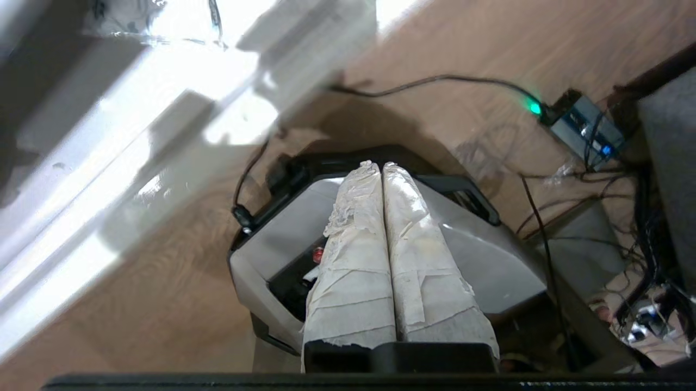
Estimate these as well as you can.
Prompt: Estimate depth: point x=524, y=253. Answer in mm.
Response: I'd say 771 mm.

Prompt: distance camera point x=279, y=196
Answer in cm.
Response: Point x=279, y=196 sits about 61.2 cm away.

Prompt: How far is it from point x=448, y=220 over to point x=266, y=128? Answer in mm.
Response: 420 mm

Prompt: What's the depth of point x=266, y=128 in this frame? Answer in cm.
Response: It's 75.2 cm away.

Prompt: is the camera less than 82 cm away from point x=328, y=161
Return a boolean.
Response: true

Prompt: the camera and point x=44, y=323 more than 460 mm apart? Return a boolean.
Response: true

